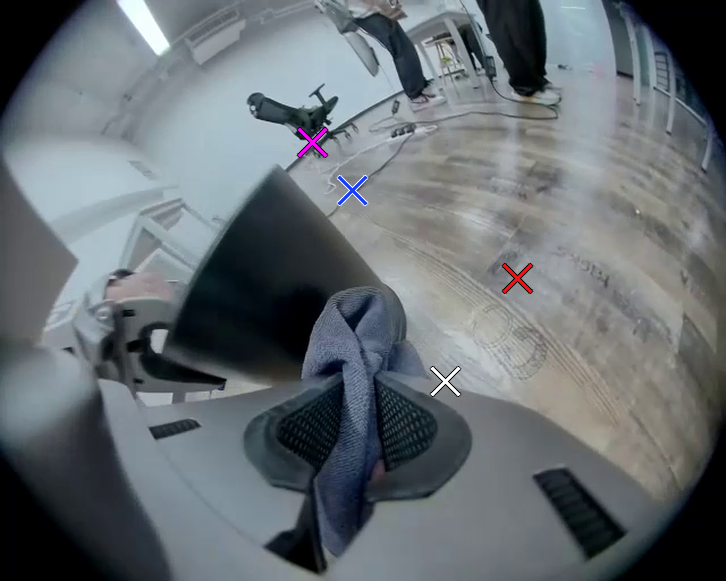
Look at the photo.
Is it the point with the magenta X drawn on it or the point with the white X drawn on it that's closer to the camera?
point with the white X drawn on it
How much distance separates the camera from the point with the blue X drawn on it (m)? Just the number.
0.644
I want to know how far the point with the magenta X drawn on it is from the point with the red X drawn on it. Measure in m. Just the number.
3.824
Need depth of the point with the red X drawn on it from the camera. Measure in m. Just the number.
0.203
